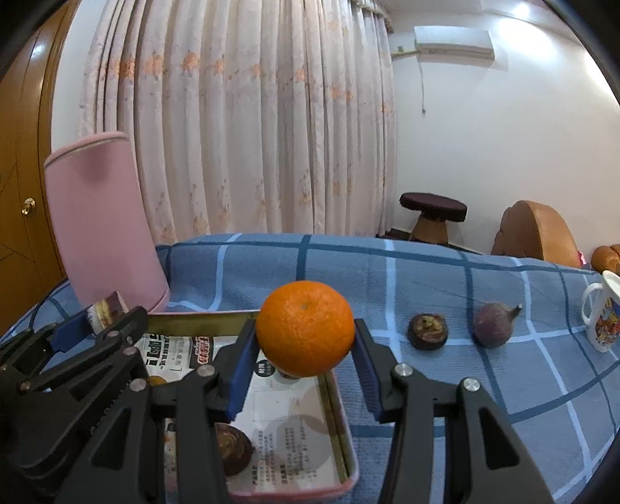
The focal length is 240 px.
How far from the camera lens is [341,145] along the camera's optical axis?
146.9 cm

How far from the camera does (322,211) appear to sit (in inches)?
58.69

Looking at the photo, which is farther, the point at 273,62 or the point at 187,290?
the point at 273,62

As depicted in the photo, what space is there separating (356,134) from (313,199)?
2.395ft

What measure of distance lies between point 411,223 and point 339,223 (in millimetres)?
1088

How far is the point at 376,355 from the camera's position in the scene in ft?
0.27

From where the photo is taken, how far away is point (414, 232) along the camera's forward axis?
191.3 cm

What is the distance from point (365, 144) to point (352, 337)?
79.29 inches

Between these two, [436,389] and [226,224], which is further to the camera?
[226,224]

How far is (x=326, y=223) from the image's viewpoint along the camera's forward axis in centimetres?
157.4

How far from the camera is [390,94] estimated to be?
5.654 feet

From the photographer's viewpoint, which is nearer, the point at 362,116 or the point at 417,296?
the point at 417,296

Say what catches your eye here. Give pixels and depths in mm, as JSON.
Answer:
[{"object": "blue checked cloth", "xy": [452, 362], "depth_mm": 183}, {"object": "mangosteen", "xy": [427, 331], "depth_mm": 199}, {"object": "purple fruit", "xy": [493, 323], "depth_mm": 178}, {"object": "whole orange", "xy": [305, 329], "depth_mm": 93}]

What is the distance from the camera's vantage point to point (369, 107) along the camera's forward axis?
1.61m

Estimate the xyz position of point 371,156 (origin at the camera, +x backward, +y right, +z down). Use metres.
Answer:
(-1.827, 0.594, -0.937)

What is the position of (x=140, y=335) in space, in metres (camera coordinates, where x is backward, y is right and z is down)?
(-0.117, -0.099, 0.043)

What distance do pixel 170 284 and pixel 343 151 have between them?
4.973 feet

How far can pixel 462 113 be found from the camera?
1525 millimetres
